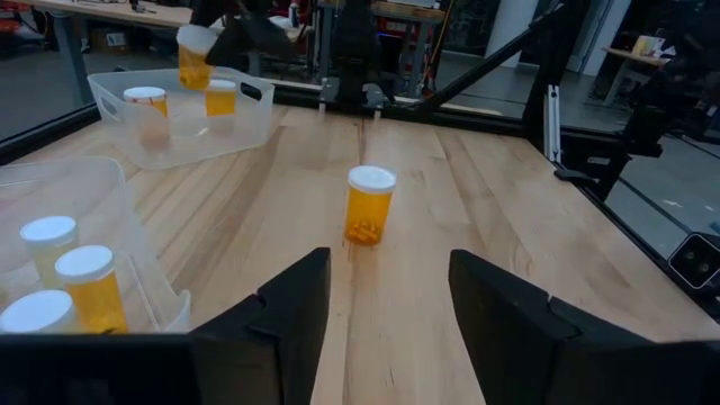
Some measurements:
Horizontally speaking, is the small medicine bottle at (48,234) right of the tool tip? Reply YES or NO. NO
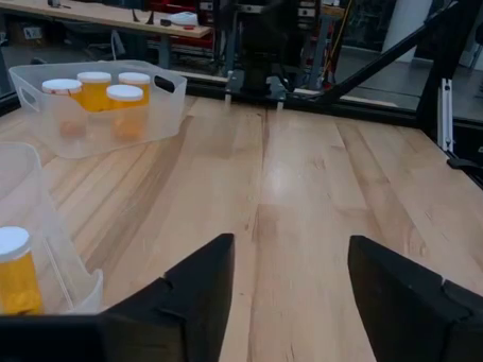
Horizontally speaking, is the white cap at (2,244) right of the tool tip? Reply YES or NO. NO
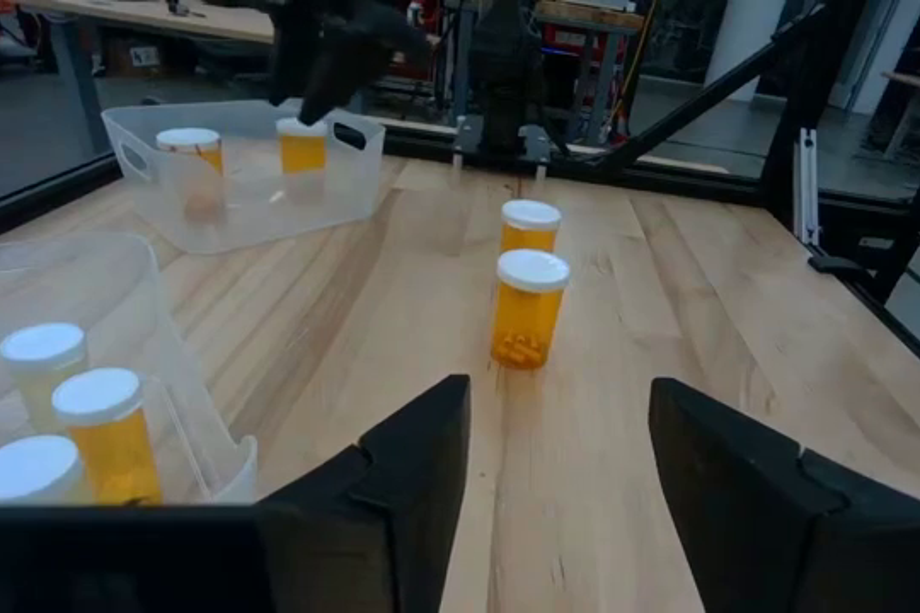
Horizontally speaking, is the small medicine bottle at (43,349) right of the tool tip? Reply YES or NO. NO
